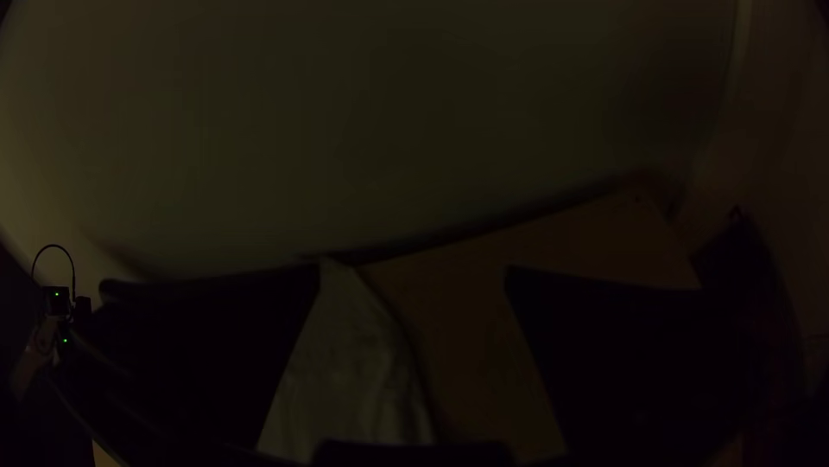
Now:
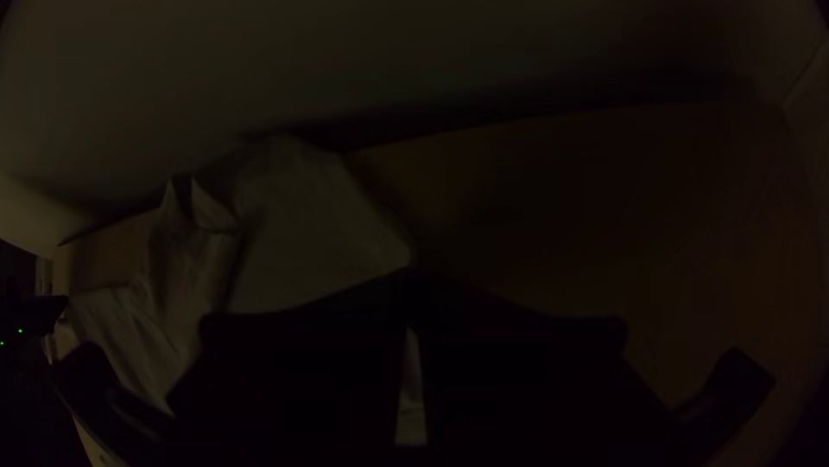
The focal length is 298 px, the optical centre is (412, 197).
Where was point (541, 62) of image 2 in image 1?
[444, 221]
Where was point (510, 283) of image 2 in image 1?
[418, 310]
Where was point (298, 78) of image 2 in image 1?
[339, 234]
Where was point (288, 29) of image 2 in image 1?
[336, 217]
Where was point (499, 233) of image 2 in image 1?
[414, 293]
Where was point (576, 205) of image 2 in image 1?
[445, 281]
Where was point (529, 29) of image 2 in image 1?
[433, 210]
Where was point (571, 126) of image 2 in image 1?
[448, 251]
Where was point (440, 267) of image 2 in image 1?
[393, 305]
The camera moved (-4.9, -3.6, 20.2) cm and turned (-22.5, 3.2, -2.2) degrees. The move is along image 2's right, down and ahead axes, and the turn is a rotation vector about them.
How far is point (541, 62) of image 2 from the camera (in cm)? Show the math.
Match in image 1: (444, 221)
Lens distortion: too large to triangulate
Depth by eye ≈ 13.7 cm
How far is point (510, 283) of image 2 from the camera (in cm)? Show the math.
Match in image 1: (418, 310)
Lens distortion: small
Corrected for the turn = (418, 310) rotated by (22.5, -3.2, 2.2) degrees = (399, 188)
Parallax in x = 399 - 510 = -111 px
Pixels from centre = 399 - 412 = -13 px
Depth = (focal length × move right - pixels from centre × move ahead) / parallax = (298 × (-4.9) - (-13) × 20.2) / (-111) = (-1460.2 - (-262.6)) / (-111) = -1197.6 / (-111) = 10.8 cm
